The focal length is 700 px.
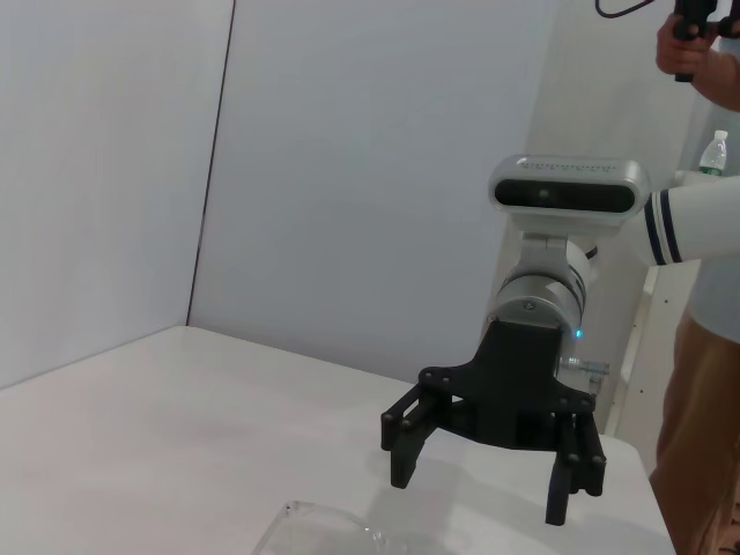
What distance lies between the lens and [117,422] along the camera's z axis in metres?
0.62

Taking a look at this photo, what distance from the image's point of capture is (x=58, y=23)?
0.57 meters

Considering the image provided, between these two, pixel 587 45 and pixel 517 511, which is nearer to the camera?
pixel 517 511

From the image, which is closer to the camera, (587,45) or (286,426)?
(286,426)

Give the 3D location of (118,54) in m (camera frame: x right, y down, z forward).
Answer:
(-0.222, -0.206, 0.649)

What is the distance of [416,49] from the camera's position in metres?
0.80

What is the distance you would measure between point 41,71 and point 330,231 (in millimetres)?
380

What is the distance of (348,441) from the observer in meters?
0.66

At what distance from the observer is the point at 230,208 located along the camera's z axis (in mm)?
869

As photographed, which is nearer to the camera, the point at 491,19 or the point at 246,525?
the point at 246,525

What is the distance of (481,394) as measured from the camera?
37.7 cm

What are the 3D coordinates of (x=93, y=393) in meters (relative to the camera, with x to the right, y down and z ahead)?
(-0.252, 0.106, 0.665)

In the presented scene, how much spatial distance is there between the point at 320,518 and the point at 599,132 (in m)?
1.24

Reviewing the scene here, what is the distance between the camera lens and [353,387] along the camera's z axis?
31.47 inches

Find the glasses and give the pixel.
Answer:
(311, 526)

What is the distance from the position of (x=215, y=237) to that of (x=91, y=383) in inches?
10.20

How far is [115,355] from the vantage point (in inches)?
30.09

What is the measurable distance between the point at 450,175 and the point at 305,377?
0.29 metres
